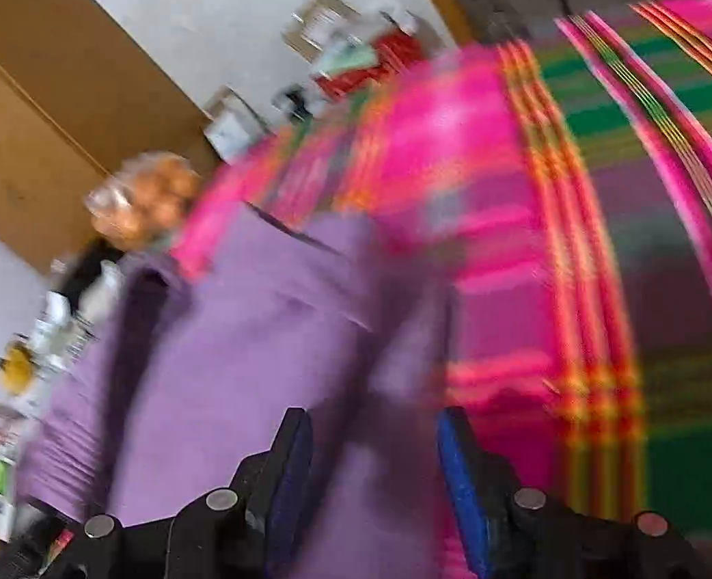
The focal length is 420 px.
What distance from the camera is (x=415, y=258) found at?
0.680ft

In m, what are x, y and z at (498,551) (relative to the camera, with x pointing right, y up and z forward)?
(0.026, -0.049, 0.064)

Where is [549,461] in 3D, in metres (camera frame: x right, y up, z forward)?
(0.061, -0.055, 0.116)

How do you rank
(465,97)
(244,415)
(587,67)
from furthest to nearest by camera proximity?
(465,97), (587,67), (244,415)

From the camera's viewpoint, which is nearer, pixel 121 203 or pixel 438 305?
pixel 438 305

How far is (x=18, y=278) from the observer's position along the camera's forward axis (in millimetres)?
1336

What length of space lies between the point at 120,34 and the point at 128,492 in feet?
5.20

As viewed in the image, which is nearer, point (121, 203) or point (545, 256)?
point (545, 256)

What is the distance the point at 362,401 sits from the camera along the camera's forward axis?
0.513 ft

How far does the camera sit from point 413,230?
224 millimetres

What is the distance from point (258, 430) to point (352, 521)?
1.99 inches

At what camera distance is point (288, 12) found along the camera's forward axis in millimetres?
1163

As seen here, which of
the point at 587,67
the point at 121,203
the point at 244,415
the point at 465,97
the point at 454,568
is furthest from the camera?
the point at 121,203

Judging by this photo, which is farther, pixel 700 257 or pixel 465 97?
pixel 465 97

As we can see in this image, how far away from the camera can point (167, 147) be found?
1253mm

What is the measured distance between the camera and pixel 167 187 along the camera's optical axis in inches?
35.91

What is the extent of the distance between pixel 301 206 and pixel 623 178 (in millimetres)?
229

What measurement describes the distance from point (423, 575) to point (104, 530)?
0.325 ft

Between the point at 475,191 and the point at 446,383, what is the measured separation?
11.0 centimetres

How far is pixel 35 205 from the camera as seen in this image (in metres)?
1.16

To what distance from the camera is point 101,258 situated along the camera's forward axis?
94.7 cm

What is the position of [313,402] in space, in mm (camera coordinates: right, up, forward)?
(-16, -41, 148)

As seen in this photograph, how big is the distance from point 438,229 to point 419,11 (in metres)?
1.24
